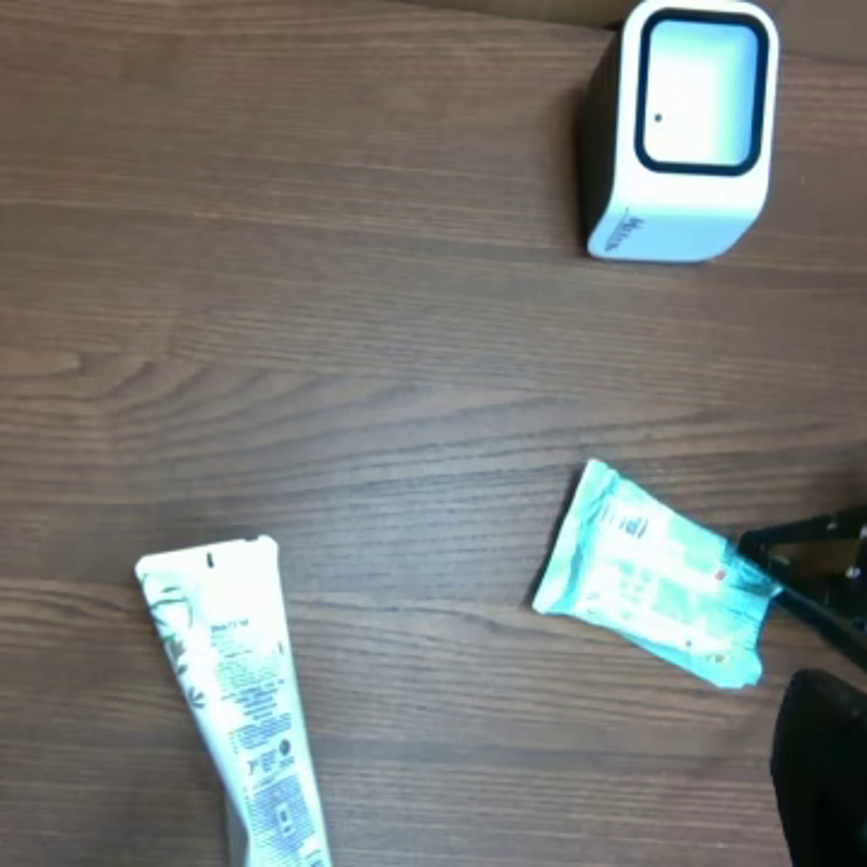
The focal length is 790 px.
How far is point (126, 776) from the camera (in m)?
0.388
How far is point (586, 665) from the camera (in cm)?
42.3
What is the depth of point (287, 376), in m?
0.443
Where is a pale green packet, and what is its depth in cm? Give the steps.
Pixel: (646, 576)
Opposite edges: (558, 532), (761, 616)
Apparent size = sqrt((761 - 558)**2 + (616 - 532)**2) = 220 px
True size ~ 12.3 cm
Depth = focal length * true size / apparent size = 790 * 12.3 / 220 = 44.2 cm
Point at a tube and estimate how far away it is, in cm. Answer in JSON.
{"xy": [208, 586], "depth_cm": 38.5}
